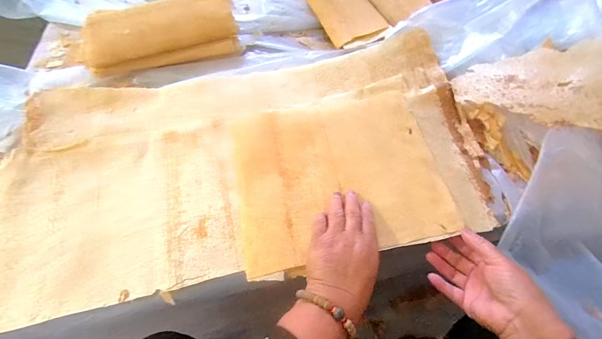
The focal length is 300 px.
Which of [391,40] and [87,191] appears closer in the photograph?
[87,191]

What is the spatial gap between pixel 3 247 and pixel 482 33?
0.817m

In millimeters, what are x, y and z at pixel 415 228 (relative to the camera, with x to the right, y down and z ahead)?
(161, 83, 411)

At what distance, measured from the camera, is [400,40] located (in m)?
0.545

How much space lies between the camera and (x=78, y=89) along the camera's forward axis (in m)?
0.516

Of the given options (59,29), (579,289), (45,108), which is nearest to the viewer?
(579,289)

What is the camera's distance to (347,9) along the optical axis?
637mm

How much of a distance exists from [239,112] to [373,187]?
0.262m

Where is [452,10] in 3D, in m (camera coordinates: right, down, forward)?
(0.288, -0.302, 0.552)

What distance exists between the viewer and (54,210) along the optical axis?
434 millimetres

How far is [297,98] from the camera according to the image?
20.94 inches

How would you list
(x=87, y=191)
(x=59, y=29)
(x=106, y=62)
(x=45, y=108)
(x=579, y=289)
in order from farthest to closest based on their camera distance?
(x=59, y=29), (x=106, y=62), (x=45, y=108), (x=87, y=191), (x=579, y=289)

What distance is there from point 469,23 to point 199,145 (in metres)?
0.537

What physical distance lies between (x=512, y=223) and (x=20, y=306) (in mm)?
647

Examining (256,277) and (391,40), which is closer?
(256,277)

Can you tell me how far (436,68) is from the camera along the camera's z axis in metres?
0.533

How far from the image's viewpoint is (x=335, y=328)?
307 millimetres

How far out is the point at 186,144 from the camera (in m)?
0.498

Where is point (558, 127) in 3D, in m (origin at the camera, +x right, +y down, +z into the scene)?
(0.363, -0.059, 0.406)

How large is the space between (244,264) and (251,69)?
1.202 ft

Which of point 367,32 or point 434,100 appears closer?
point 434,100

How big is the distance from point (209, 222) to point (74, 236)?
18.1 cm

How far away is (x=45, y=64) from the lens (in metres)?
0.622
